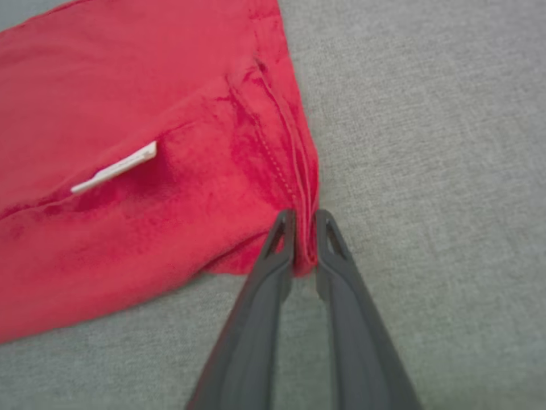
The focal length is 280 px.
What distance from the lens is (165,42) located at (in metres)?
0.165

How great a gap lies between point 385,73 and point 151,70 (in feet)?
0.414

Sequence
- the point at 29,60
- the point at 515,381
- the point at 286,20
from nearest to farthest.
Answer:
1. the point at 515,381
2. the point at 286,20
3. the point at 29,60

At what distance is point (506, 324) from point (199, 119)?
0.507ft

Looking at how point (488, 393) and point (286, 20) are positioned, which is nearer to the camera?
point (488, 393)

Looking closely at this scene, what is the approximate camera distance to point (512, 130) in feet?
0.353

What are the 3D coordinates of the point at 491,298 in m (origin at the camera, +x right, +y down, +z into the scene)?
(0.081, 0.035, 0.094)

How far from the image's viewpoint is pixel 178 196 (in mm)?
133

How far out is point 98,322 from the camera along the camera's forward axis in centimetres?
12.8

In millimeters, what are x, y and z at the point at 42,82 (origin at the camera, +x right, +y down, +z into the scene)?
(-139, -74, 178)

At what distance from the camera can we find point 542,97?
10.9 centimetres

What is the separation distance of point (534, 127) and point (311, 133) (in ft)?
0.323

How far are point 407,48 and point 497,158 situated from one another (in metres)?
0.071

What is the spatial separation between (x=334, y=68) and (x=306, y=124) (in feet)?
0.126

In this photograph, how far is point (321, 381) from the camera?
0.100 meters

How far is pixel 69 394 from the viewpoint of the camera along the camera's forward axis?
12.3 cm

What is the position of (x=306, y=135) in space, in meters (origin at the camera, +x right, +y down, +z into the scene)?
(0.015, -0.032, 0.125)

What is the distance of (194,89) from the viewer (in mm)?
148

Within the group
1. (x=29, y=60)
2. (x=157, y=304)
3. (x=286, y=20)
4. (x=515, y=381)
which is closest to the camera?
(x=515, y=381)

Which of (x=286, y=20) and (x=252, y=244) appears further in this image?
(x=286, y=20)

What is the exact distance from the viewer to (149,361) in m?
0.118
